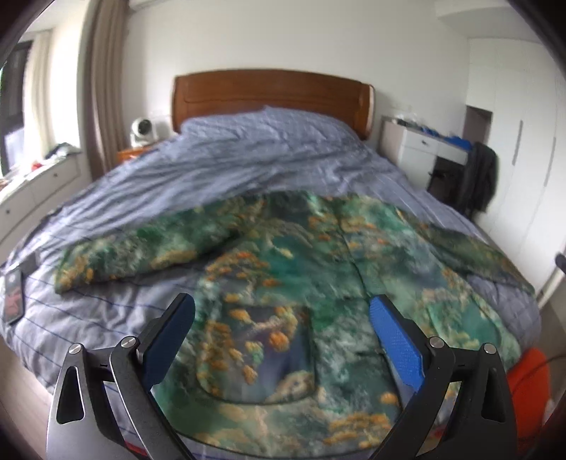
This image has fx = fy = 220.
Q: The spot at 147,208 further away than the spot at 139,359? (Y/N)
A: Y
Q: Find the depth of the spot at 103,194. (Unit: m) Digits only.
A: 0.566
Q: depth from camera for the spot at 137,195
(Unit: m) Digits only.
A: 0.574
Q: Give the depth of the spot at 114,148 relative to the camera. (Unit: m) Digits only.
A: 1.576
